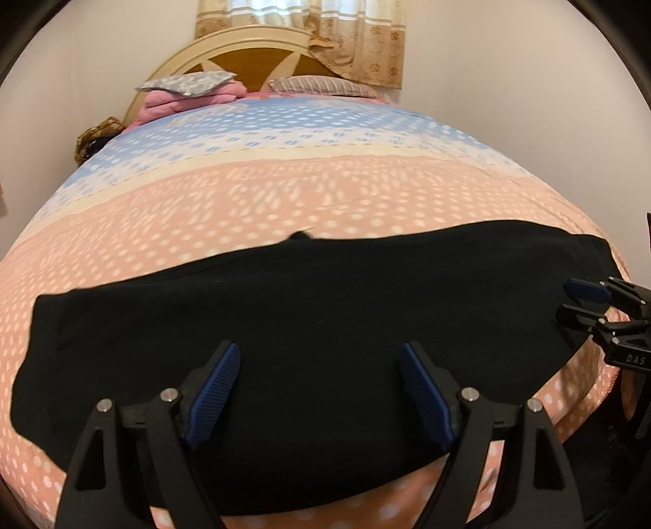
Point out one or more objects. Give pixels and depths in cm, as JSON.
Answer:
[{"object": "black pants", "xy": [309, 326], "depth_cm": 13.0}, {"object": "polka-dot bedspread", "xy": [285, 195], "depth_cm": 27.2}]

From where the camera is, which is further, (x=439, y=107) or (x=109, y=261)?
(x=439, y=107)

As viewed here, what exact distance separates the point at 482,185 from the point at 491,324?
27.6 centimetres

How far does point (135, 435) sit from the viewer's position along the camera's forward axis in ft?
0.176

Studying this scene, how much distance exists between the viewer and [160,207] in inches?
10.03

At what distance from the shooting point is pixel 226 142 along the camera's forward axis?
1.365 ft

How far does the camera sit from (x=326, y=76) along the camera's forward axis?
1.238 meters

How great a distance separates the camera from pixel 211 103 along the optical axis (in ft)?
3.075

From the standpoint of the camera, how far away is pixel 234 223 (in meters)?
0.232

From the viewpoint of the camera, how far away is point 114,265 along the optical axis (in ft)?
0.600

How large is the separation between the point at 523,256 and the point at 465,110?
201.5 centimetres

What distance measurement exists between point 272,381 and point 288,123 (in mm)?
631

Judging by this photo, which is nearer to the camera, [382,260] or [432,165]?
[382,260]

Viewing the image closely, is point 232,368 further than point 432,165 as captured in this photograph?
No

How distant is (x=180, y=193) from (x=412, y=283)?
29.4 cm

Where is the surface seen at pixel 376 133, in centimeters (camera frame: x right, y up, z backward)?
(13.7, 34.5, -50.8)

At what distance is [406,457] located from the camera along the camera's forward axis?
0.280ft

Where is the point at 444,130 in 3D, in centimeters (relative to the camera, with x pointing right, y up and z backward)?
(47.7, 56.8, -73.9)
